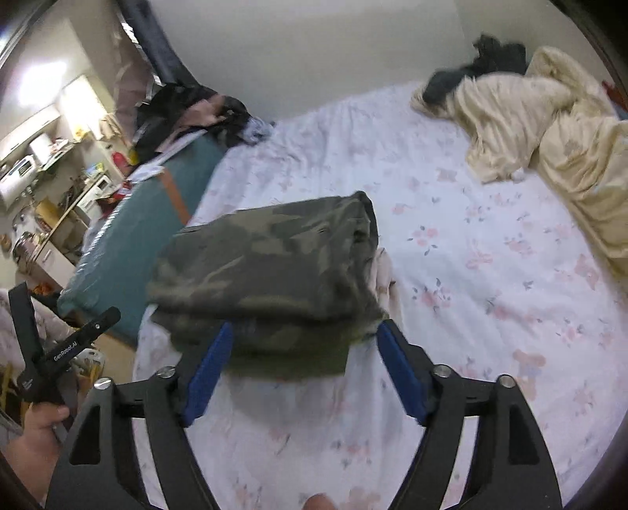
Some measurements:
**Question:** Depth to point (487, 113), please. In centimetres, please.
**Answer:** 40.2 cm

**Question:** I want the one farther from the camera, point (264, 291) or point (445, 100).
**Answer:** Point (445, 100)

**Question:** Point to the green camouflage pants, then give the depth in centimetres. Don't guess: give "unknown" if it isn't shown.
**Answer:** (266, 274), 24.1 cm

